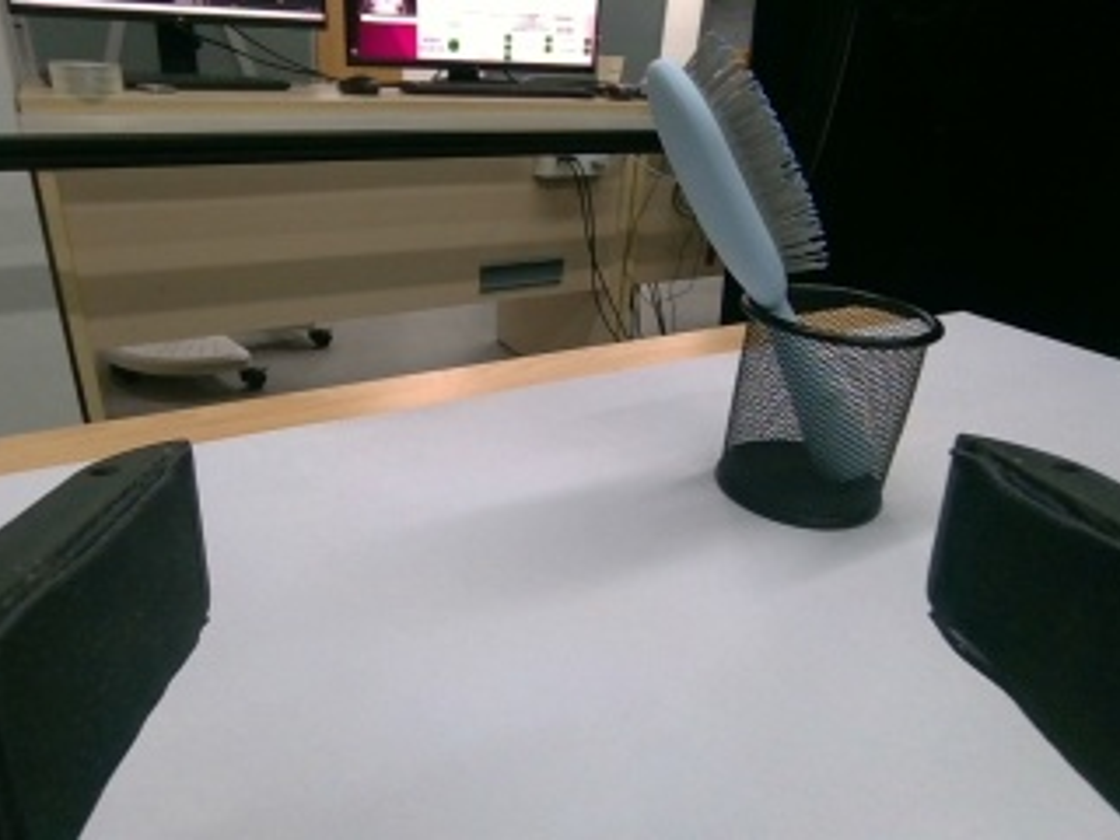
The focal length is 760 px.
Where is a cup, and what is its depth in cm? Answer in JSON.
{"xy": [827, 362], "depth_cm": 33.1}
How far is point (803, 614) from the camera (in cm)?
30.9
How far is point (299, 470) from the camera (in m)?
0.40
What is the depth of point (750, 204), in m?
0.31
